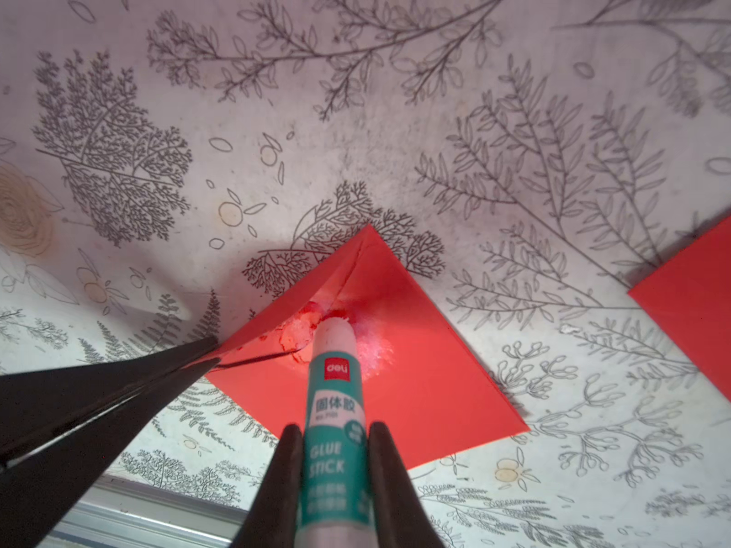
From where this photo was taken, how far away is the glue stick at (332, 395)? 89 mm from the camera.
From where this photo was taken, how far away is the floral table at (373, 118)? 96 mm from the camera.
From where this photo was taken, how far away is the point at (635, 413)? 181 mm from the camera.
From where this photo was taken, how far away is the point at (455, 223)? 117 mm from the camera.
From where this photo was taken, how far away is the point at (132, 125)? 90 mm from the camera.
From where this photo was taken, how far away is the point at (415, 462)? 195 mm from the camera.
